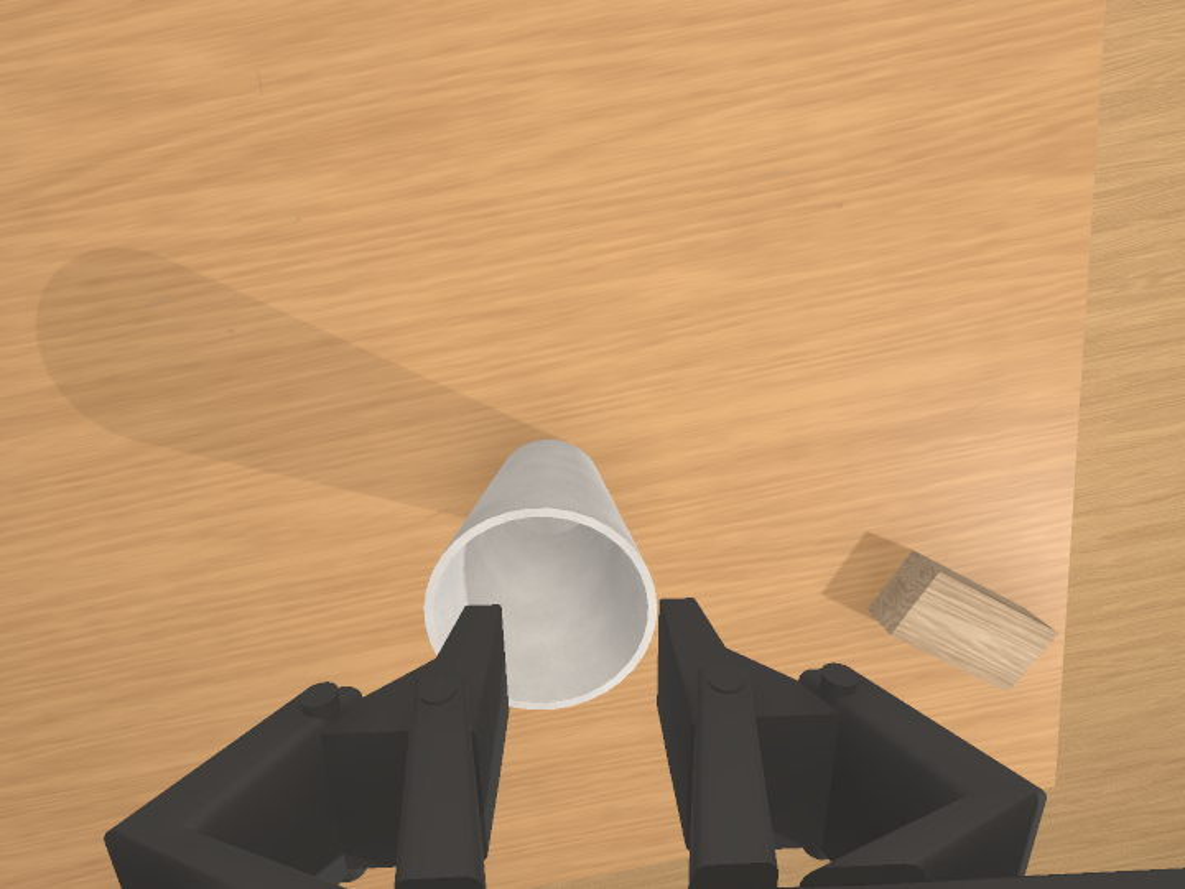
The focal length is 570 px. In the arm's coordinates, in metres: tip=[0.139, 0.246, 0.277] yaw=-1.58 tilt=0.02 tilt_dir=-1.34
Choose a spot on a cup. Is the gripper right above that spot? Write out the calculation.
Cup: at (550, 578)
Going straight down, the gripper lands at: (569, 404)
Error right in the picture: about -0.011 m
Error up in the picture: about -0.073 m
Picture right, in the arm's axes = (cos(yaw), sin(yaw)) = (cos(-1.58), sin(-1.58)) = (-0.009, -1.000)
Picture up, in the arm's axes = (-sin(yaw), cos(yaw)) = (1.000, -0.009)
Move = error right * picture right + error up * picture up = -0.011 * (-0.009, -1.000) + (-0.073) * (1.000, -0.009) = (-0.073, 0.012) m
Goal = tip + move = (0.139, 0.246) + (-0.073, 0.012) = (0.066, 0.258) m
Length of the move = sqrt((-0.073)^2 + 0.012^2) = 0.074 m
Lined up (within 0.02 m)? 0.074 >= 0.02, so no
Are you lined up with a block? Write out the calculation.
Block: at (960, 621)
Going straight down, the gripper lands at: (569, 404)
Error right in the picture: about 0.207 m
Error up in the picture: about -0.119 m
Picture right, in the arm's axes = (cos(yaw), sin(yaw)) = (cos(-1.58), sin(-1.58)) = (-0.009, -1.000)
Picture up, in the arm's axes = (-sin(yaw), cos(yaw)) = (1.000, -0.009)
Move = error right * picture right + error up * picture up = 0.207 * (-0.009, -1.000) + (-0.119) * (1.000, -0.009) = (-0.121, -0.206) m
Goal = tip + move = (0.139, 0.246) + (-0.121, -0.206) = (0.018, 0.040) m
Length of the move = sqrt((-0.121)^2 + (-0.206)^2) = 0.239 m
Lined up (within 0.02 m)? 0.239 >= 0.02, so no
